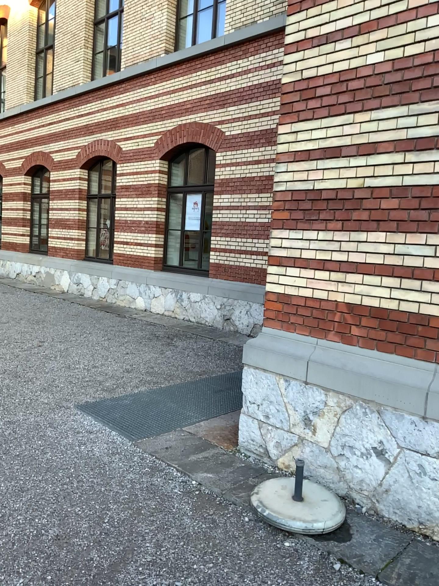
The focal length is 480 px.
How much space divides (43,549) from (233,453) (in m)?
1.59

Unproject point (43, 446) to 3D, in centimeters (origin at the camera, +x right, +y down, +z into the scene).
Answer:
(-136, 124, 377)

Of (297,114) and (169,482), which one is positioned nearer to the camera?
(169,482)

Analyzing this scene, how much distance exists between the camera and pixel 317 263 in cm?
347

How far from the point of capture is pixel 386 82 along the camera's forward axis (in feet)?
10.1

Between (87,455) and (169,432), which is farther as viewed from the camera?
(169,432)

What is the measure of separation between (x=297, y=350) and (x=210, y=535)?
137 cm

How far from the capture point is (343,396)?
324cm

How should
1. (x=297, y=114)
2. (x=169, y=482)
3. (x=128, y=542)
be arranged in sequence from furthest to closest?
(x=297, y=114) > (x=169, y=482) > (x=128, y=542)

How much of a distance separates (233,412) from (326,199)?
2390mm

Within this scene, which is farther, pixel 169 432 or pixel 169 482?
pixel 169 432

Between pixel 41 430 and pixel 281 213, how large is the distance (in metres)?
2.66

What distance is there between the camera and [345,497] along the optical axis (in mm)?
3203

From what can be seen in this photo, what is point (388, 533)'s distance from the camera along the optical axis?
286 cm

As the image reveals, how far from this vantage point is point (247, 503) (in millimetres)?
3137

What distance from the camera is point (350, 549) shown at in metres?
2.70

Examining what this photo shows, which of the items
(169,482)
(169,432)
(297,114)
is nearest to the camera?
(169,482)

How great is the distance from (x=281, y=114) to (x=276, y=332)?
65.6 inches

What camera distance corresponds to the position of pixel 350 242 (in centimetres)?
329

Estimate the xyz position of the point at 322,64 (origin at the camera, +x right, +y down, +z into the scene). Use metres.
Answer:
(0.73, -1.56, 3.41)

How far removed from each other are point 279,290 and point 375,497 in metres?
1.54

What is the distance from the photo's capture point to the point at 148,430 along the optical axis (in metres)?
4.20

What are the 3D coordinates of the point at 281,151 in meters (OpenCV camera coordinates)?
(0.48, -1.04, 3.74)
